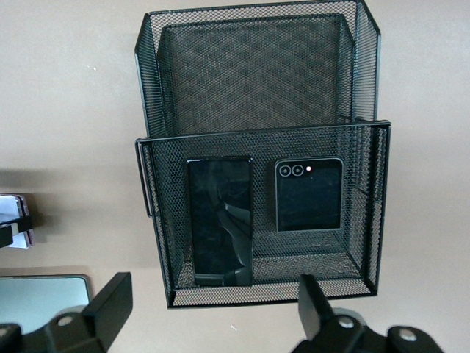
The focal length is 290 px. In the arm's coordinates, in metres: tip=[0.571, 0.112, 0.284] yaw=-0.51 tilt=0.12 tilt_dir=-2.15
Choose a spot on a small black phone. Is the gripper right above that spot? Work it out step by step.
Small black phone: pixel (221, 182)
Where the gripper would land: (226, 199)
Offset right in the image ≈ -0.005 m
Offset up in the image ≈ 0.020 m
Image right, in the arm's axes = (cos(yaw), sin(yaw)) = (cos(-0.51), sin(-0.51)) = (0.873, -0.488)
Image up, in the arm's axes = (-sin(yaw), cos(yaw)) = (0.488, 0.873)
Move = offset right × image right + offset up × image up = -0.005 × (0.873, -0.488) + 0.020 × (0.488, 0.873) = (0.005, 0.020) m
Goal = tip + move = (0.571, 0.112) + (0.005, 0.020) = (0.576, 0.132) m
Length of the move = √(0.005² + 0.020²) = 0.021 m
Lined up (within 0.02 m)? 0.021 ≥ 0.02, so no
